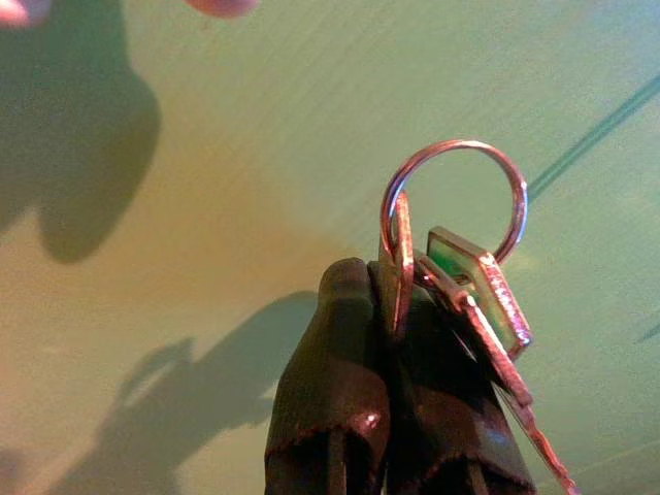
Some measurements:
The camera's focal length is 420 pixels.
[request] At what distance from the camera does the keys at 456,273 appear?
[reply] ~7.5 centimetres
[request] From this vantage point, how far off is the surface at 168,47?
[reply] ~9.6 centimetres
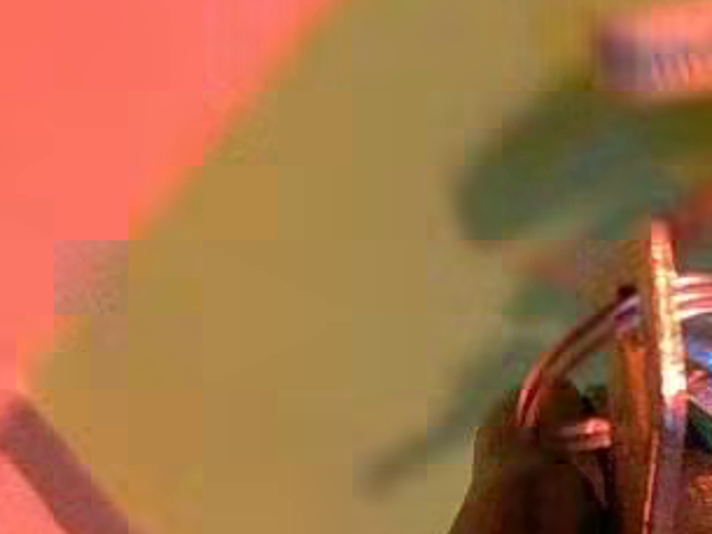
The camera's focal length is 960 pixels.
[request] At what distance from the camera does the surface at 384,222 appear?
[reply] ~19.3 centimetres
[request] From this vantage point, how far off is the keys at 657,355?
[reply] ~7.9 centimetres
